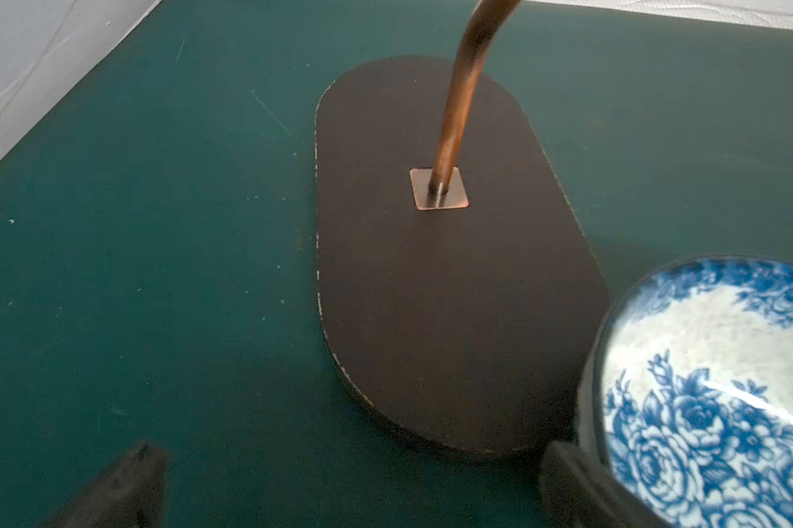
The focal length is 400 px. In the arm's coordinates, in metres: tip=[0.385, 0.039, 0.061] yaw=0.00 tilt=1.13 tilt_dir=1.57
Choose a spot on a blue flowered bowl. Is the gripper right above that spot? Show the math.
Blue flowered bowl: at (751, 409)
Spot straight below the gripper: (356, 498)
Gap right in the image ≈ 0.135 m
Gap up in the image ≈ 0.021 m
Image right, in the arm's axes = (cos(yaw), sin(yaw)) = (cos(0.00), sin(0.00)) = (1.000, 0.000)
Image up, in the arm's axes = (-sin(yaw), cos(yaw)) = (0.000, 1.000)
Move = gap right × image right + gap up × image up = 0.135 × (1.000, 0.000) + 0.021 × (0.000, 1.000) = (0.135, 0.021) m
Target = tip + move = (0.385, 0.039) + (0.135, 0.021) = (0.520, 0.060) m
Distance to move = √(0.135² + 0.021²) = 0.137 m
Lined up (within 0.02 m)? 0.137 ≥ 0.02, so no
